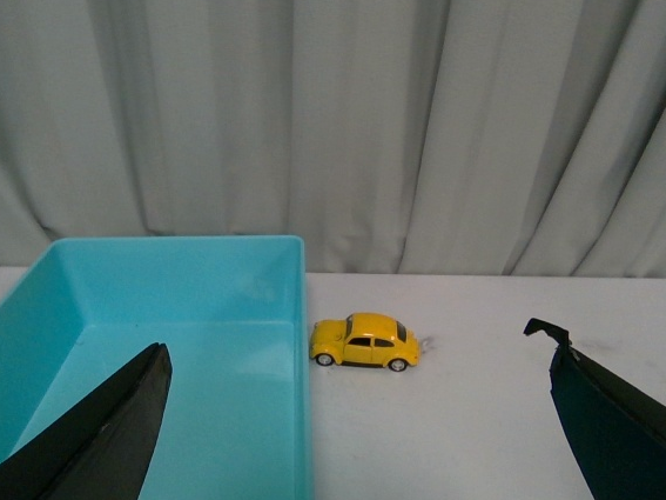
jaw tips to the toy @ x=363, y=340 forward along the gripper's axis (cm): 25.4
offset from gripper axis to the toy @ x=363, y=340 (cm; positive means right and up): [+4.2, -22.0]
